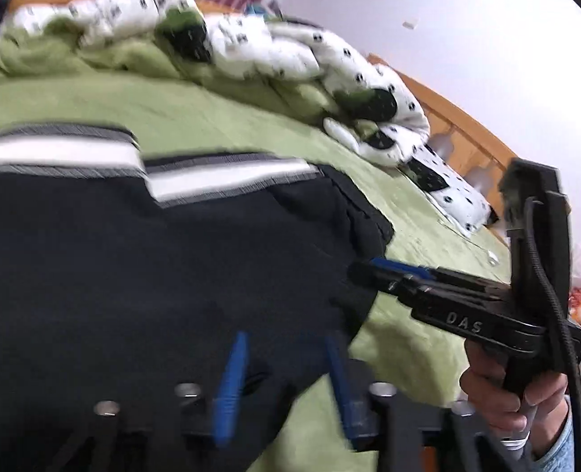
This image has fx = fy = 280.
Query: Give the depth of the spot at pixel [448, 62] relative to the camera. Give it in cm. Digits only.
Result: 101.9
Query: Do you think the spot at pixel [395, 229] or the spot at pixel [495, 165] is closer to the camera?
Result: spot at pixel [395, 229]
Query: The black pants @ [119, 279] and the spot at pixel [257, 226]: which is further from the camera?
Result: spot at pixel [257, 226]
